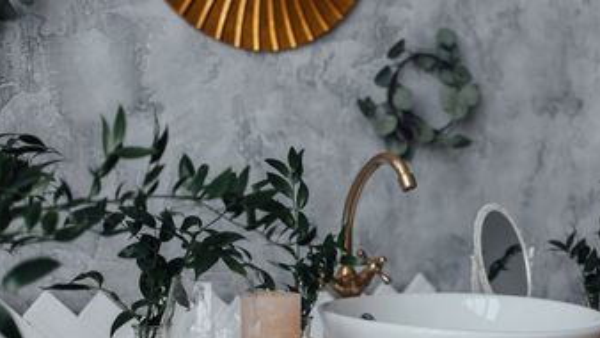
- Estimate the eucalyptus wreath located at (405, 102)'s real width, not how big it looks in the image. Give it in feet. Number only.
= 0.7
